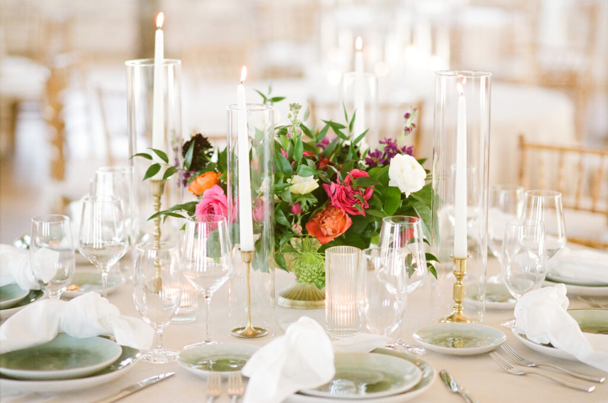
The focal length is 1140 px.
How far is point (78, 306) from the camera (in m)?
1.783
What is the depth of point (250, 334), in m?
1.889
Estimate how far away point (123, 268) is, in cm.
225.8
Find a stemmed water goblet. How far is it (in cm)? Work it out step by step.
Position in the image: (206, 259)
Opposite edges: (206, 343), (207, 216)
Size in the image = sqrt((207 - 206)**2 + (343 - 216)**2) = 127 px
Physical size ~ 20.0 cm
Depth = focal length * physical size / size in the image = 1140 * 20.0 / 127 = 179.5 cm
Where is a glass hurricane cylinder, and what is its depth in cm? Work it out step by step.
Position in the image: (461, 189)
Opposite edges: (461, 71), (464, 313)
Size in the image = sqrt((464 - 461)**2 + (313 - 71)**2) = 242 px
Physical size ~ 42.7 cm
Depth = focal length * physical size / size in the image = 1140 * 42.7 / 242 = 201.1 cm
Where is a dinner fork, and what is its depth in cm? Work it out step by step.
Position in the image: (538, 372)
Opposite edges: (490, 355), (593, 389)
Size in the image = sqrt((593 - 490)**2 + (389 - 355)**2) = 108 px
Physical size ~ 16.6 cm
Depth = focal length * physical size / size in the image = 1140 * 16.6 / 108 = 175.2 cm
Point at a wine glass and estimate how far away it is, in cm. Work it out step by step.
Position in the image: (412, 258)
Opposite edges: (403, 216), (414, 353)
Size in the image = sqrt((414 - 403)**2 + (353 - 216)**2) = 137 px
Physical size ~ 21.4 cm
Depth = focal length * physical size / size in the image = 1140 * 21.4 / 137 = 178.1 cm
